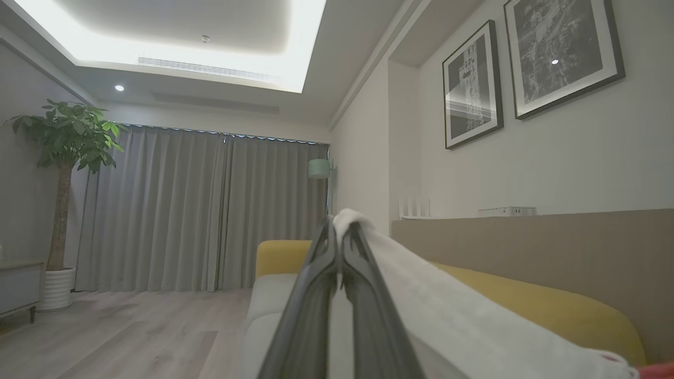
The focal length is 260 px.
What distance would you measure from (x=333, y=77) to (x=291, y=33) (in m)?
0.60

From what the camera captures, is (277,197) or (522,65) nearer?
(522,65)

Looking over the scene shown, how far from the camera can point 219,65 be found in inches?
110.32

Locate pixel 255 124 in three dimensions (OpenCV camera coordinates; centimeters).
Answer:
(-116.1, -109.1, 366.8)

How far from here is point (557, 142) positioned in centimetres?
104.2

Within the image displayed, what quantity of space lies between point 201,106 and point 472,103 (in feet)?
10.93

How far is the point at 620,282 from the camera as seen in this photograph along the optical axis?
2.007ft

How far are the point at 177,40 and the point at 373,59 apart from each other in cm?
190.2

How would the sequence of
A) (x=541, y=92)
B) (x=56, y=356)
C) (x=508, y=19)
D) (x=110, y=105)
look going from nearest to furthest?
(x=541, y=92) < (x=508, y=19) < (x=56, y=356) < (x=110, y=105)

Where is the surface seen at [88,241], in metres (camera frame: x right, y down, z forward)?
(-3.021, 0.502, 3.002)

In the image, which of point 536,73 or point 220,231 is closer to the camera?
point 536,73

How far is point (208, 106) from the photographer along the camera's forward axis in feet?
11.27

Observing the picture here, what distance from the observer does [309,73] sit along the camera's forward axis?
269.4cm

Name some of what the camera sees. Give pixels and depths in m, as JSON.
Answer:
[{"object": "pale wood floor", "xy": [121, 337], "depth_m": 1.805}, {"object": "potted tree", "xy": [66, 137], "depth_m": 2.270}, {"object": "recessed ceiling light", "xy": [119, 88], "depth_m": 3.008}]

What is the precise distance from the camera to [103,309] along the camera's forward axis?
2.35 meters

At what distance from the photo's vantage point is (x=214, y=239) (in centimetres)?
335.2

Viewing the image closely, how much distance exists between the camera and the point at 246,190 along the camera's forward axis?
357.8cm

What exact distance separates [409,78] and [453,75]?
0.50 meters
